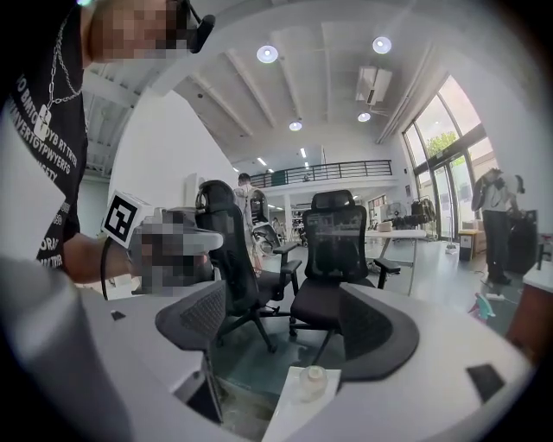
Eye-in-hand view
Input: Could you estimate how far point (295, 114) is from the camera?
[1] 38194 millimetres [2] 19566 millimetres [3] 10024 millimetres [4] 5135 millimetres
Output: 4
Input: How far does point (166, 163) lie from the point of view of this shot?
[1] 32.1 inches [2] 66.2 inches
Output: 2
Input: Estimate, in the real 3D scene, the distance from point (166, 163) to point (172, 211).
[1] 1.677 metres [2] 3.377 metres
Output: 1
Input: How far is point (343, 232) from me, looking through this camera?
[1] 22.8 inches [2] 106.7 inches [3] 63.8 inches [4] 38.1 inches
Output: 4
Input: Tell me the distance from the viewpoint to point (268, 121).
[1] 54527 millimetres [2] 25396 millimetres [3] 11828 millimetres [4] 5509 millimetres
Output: 4
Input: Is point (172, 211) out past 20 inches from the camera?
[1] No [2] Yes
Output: 2
